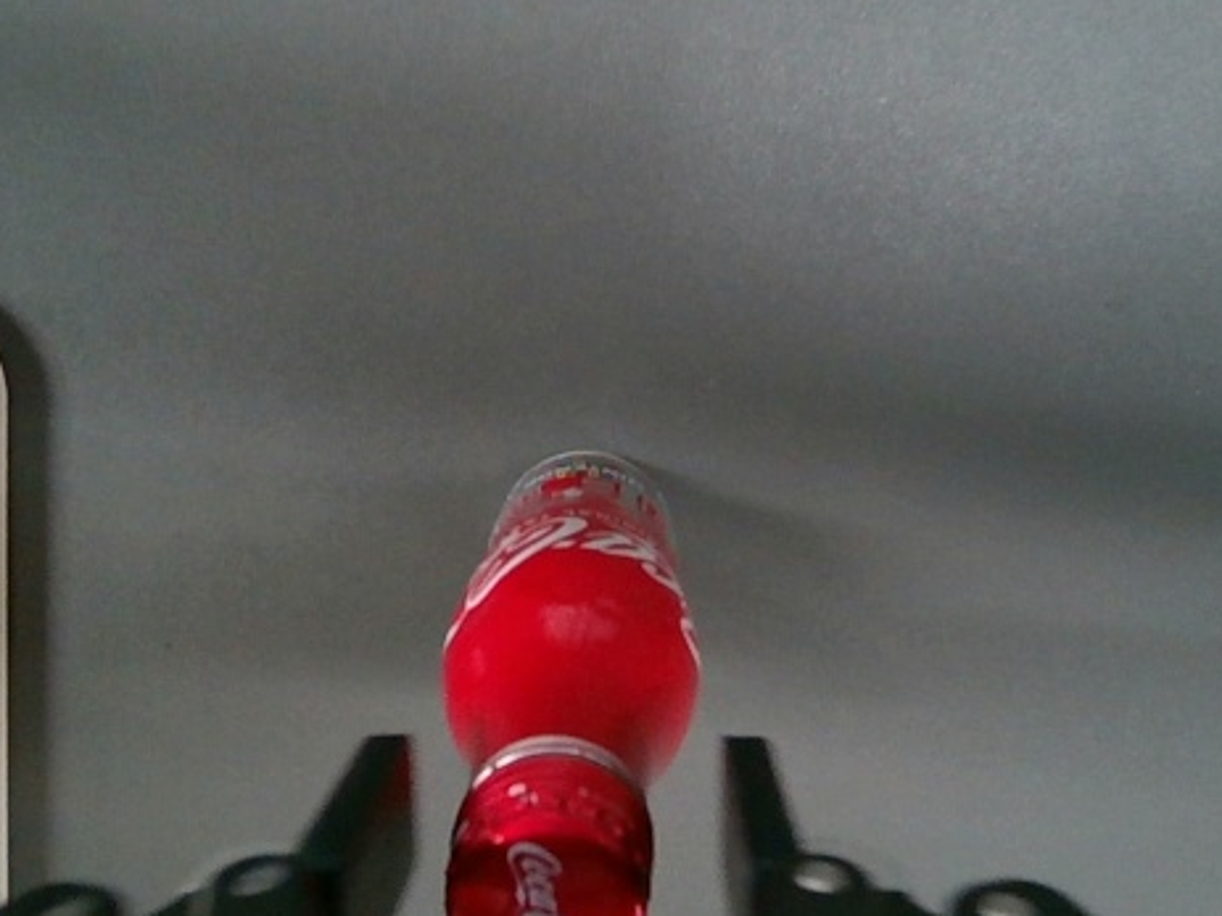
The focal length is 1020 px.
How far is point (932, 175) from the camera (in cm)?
29.5
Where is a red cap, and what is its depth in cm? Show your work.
Pixel: (547, 875)
Endpoints: (453, 860), (648, 879)
Size in the image = sqrt((648 - 453)**2 + (879 - 860)**2) = 196 px
Actual size ~ 2.5 cm
Distance = focal length * actual size / size in the image = 1020 * 2.5 / 196 = 13.0 cm
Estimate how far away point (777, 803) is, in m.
0.126
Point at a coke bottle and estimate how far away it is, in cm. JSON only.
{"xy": [571, 650], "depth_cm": 16.6}
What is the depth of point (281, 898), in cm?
10.8
